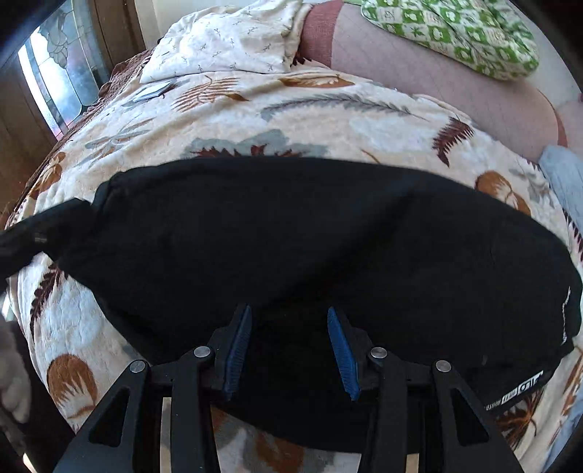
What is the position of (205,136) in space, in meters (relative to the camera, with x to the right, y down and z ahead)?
(-0.099, -0.137, 0.229)

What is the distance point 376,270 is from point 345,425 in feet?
0.303

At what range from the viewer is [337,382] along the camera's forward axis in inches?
4.25

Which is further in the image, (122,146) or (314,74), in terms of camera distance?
(314,74)

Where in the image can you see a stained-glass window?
(55, 73)

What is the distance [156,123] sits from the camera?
254 mm

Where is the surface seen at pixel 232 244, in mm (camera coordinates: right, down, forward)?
(-33, -4, 130)

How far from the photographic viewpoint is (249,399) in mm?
103

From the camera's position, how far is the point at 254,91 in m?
0.278

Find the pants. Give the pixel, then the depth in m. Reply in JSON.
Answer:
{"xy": [292, 237], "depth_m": 0.126}

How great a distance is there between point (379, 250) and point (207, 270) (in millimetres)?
102

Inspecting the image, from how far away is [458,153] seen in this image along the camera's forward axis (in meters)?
0.223

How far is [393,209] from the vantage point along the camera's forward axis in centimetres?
12.2

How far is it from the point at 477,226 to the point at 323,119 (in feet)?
0.698

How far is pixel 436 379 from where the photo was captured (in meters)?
0.055

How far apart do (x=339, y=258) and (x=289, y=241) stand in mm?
30

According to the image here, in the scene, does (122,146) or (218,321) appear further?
(122,146)

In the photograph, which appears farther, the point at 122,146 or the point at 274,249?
the point at 122,146

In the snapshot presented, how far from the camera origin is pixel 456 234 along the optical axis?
5.18 inches
